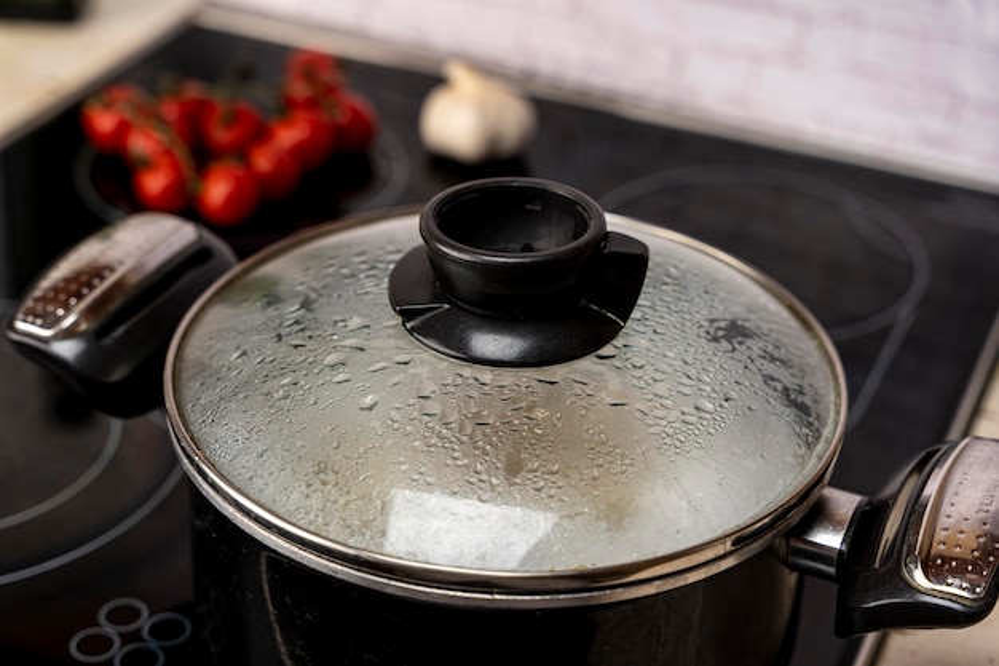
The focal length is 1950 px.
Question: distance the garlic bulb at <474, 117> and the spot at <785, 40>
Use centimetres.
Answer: about 16 centimeters

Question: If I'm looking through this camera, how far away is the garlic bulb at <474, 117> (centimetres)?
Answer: about 90 centimeters

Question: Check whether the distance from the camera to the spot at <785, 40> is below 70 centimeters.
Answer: no

